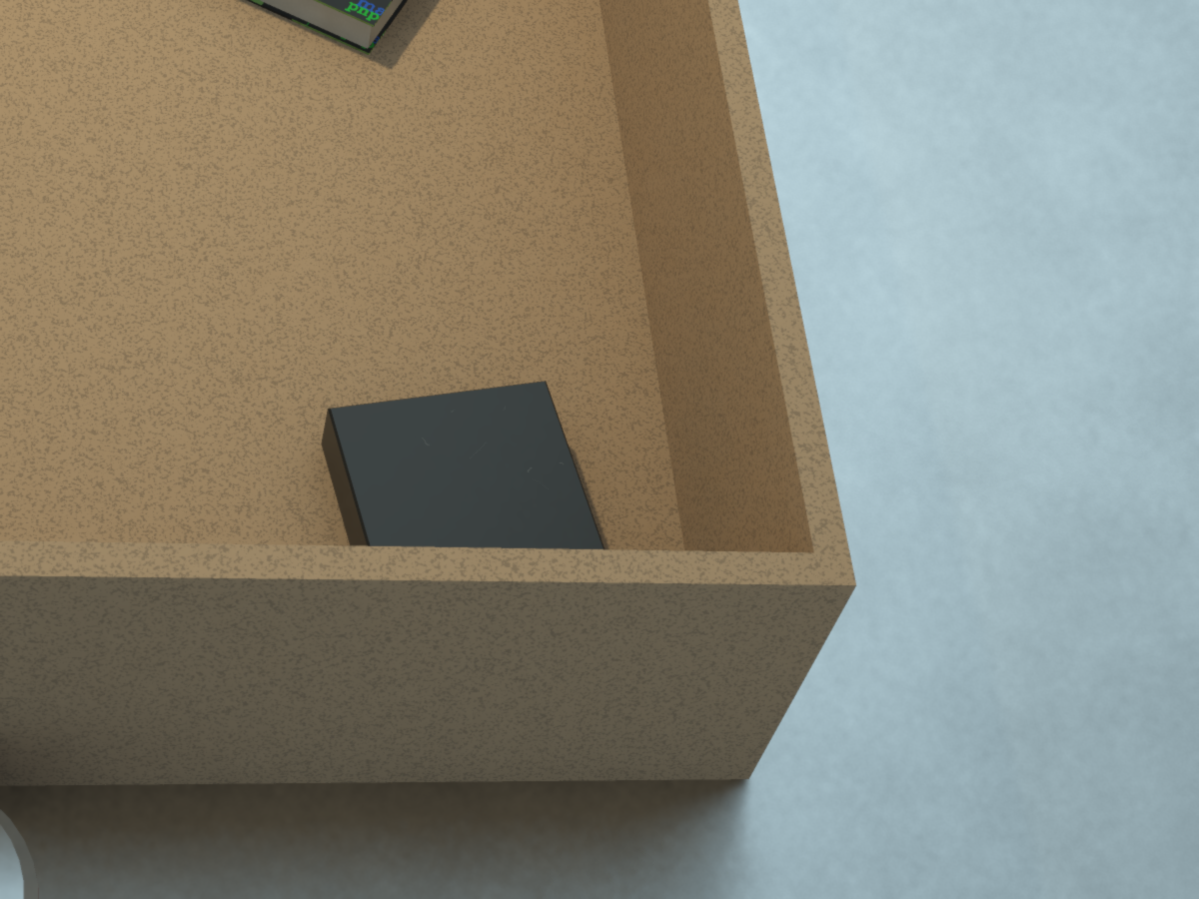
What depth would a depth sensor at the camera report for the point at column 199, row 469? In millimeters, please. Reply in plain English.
About 762 mm from the camera.
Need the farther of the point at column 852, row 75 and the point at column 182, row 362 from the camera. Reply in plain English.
The point at column 852, row 75 is the more distant one.
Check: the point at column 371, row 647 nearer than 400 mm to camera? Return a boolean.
False
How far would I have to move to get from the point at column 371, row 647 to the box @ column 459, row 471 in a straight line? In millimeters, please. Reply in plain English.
Close to 124 mm.
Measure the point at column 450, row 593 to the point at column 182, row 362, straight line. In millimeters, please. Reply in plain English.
Somewhere around 204 mm.
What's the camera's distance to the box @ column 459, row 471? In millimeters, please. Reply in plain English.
755 mm from the camera.
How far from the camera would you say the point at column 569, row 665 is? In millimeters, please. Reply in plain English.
Roughly 664 mm from the viewpoint.
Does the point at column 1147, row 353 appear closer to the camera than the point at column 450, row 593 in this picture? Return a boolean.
False
